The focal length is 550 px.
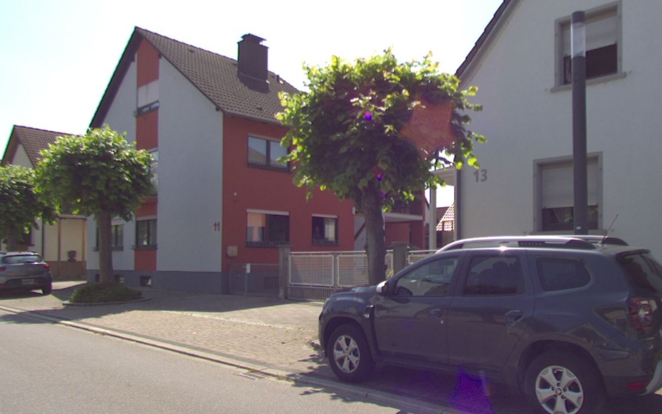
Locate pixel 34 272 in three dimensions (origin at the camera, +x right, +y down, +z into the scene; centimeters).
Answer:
(-1042, 231, 2042)

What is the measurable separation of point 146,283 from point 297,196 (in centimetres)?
744

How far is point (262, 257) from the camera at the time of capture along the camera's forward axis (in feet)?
65.6

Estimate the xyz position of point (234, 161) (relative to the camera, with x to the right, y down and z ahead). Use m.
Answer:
(-3.31, -1.50, 19.51)

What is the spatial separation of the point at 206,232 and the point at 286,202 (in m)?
3.13

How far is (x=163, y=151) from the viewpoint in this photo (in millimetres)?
22302

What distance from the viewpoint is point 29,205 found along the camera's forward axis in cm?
2548

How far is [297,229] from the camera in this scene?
2117cm

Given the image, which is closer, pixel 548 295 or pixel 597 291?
pixel 597 291

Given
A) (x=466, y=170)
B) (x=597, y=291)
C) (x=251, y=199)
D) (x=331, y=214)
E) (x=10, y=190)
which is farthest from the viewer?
(x=10, y=190)

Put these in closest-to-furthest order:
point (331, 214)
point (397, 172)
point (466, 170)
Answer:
point (397, 172) < point (466, 170) < point (331, 214)

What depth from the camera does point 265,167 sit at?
20462mm

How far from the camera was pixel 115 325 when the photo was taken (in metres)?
12.1

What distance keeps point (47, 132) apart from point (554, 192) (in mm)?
34456

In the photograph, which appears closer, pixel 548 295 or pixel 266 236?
pixel 548 295

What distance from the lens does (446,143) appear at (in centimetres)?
872

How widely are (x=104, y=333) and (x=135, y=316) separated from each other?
9.00 feet

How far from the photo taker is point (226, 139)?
63.5 feet

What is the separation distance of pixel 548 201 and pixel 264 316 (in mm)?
6753

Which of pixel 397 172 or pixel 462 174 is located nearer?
pixel 397 172

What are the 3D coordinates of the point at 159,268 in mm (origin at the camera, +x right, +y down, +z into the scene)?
(-6602, 2342, 21972)

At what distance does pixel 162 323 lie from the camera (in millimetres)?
12126

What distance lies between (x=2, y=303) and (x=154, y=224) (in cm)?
655
